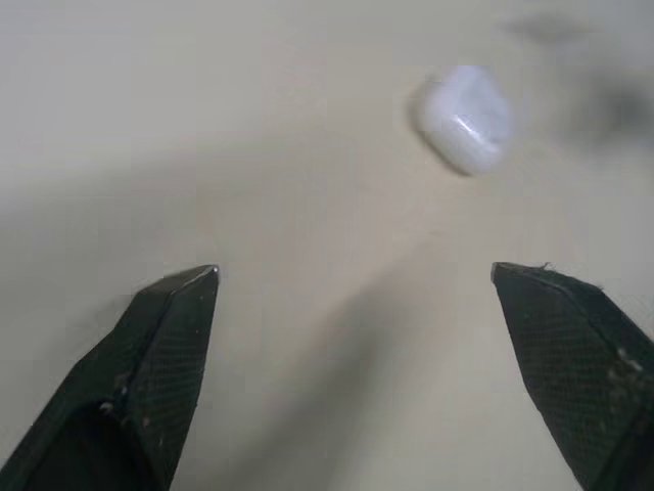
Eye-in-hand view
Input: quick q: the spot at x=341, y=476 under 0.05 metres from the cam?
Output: no
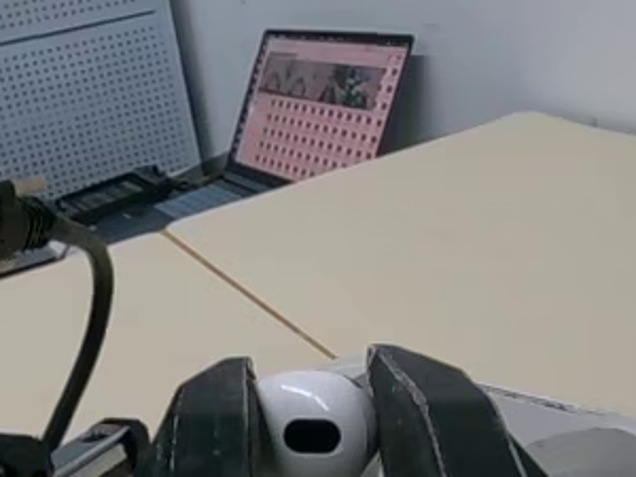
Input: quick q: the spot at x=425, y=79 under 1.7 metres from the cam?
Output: yes
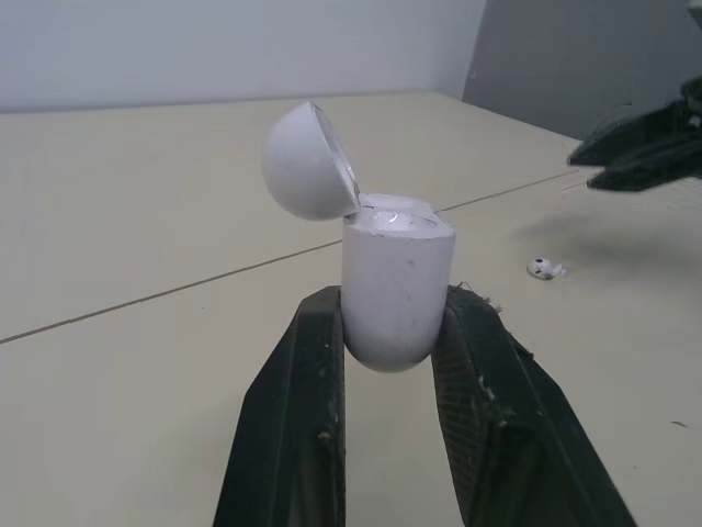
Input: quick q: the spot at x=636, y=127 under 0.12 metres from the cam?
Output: no
